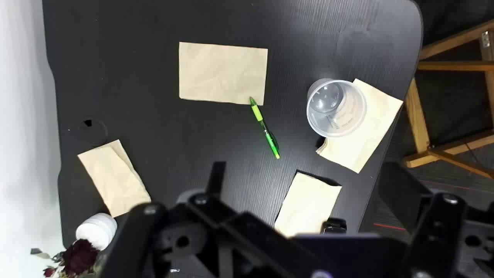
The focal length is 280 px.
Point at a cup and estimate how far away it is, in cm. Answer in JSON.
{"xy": [337, 105], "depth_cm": 55.8}
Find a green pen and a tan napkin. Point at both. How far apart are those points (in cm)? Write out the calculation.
Green pen: pixel (271, 140), depth ≈ 57.9 cm
Tan napkin: pixel (222, 70), depth ≈ 54.2 cm
Offset across the image ≈ 16.6 cm
Depth offset = 57.9 − 54.2 = 3.7 cm
Total distance = √(offset across the image² + depth offset²) = √(16.6² + 3.7²) = 17.0 cm
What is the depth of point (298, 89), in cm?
54.5
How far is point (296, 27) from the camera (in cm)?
50.8
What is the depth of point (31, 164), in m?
0.606
